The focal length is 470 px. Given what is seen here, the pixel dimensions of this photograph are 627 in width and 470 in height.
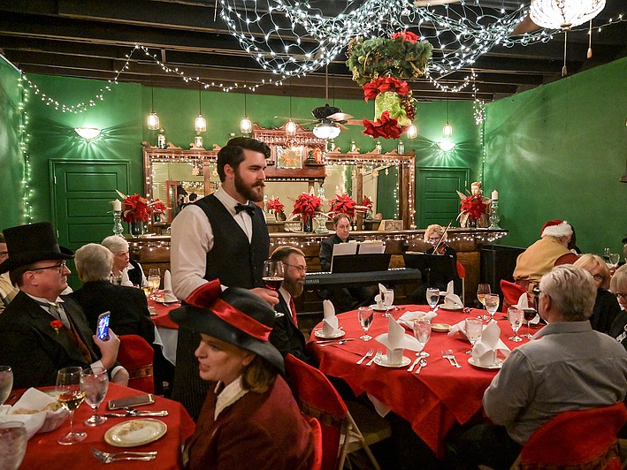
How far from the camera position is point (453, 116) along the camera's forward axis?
10.5 meters

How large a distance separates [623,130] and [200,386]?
7244 millimetres

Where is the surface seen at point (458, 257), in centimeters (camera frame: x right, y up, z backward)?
(244, -38, -793)

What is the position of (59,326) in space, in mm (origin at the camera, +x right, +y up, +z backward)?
(-1303, -470, -2463)

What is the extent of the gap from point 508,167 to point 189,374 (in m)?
8.79

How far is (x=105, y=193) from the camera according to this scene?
8.88 metres

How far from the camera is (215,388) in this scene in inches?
68.2

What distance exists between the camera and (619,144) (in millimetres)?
7005

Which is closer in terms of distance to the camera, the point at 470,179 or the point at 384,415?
the point at 384,415

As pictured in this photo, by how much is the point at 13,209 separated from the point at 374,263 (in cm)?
574

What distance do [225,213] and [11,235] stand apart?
3.60ft

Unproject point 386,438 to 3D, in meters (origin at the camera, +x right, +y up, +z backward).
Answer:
(0.43, -1.20, -2.79)

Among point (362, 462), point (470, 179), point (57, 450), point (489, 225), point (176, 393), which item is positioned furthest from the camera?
point (470, 179)

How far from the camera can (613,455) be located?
1.90 m

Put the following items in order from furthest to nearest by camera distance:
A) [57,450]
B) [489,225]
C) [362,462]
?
[489,225] > [362,462] > [57,450]

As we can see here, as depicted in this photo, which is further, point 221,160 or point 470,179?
point 470,179

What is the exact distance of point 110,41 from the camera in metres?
6.32

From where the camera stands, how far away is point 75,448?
164 cm

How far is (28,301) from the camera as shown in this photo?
2.43 metres

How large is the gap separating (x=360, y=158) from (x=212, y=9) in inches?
192

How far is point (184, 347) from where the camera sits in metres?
2.41

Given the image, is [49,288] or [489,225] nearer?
[49,288]

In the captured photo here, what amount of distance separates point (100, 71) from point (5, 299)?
5.61 metres
